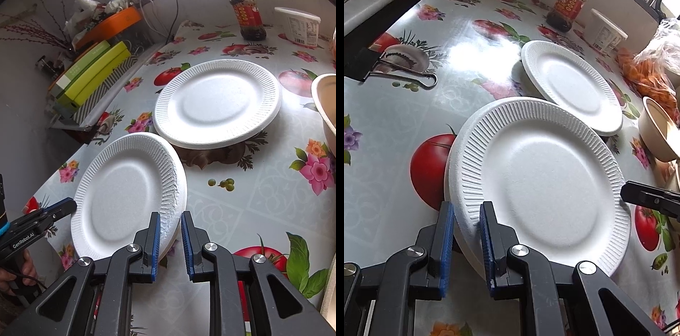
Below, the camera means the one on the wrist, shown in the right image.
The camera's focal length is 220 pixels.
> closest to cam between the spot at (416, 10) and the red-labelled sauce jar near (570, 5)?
the spot at (416, 10)
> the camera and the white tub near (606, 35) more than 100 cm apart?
no
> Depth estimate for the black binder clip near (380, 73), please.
16.7 cm
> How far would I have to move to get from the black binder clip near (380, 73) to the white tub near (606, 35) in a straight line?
52.6 cm
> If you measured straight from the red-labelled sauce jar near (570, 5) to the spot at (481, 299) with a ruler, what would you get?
54.5 cm
